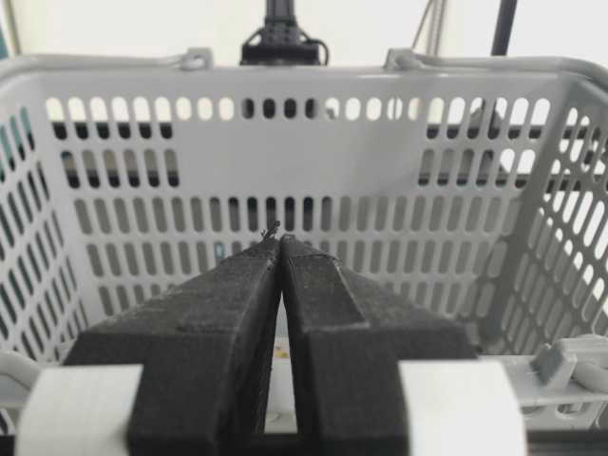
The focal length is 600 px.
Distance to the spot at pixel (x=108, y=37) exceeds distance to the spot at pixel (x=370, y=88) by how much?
approx. 31.1 inches
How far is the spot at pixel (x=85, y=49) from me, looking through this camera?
approx. 46.5 inches
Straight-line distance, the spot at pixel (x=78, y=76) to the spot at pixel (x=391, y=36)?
approx. 35.7 inches
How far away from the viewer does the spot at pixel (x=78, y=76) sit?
approx. 14.3 inches
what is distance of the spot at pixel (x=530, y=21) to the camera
approx. 48.2 inches
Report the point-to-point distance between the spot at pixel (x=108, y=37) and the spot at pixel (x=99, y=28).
approx. 0.9 inches
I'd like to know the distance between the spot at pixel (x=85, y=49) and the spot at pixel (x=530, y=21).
approx. 35.2 inches
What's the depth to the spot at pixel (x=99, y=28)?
approx. 45.8 inches
